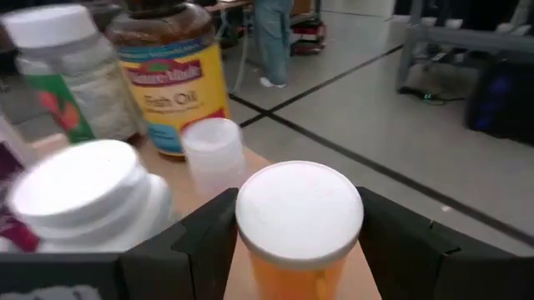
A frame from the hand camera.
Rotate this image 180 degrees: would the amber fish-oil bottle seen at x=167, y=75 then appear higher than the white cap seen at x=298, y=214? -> no
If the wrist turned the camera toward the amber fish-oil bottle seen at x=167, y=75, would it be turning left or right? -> left
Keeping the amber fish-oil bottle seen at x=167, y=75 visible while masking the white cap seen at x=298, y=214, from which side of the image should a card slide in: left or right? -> right
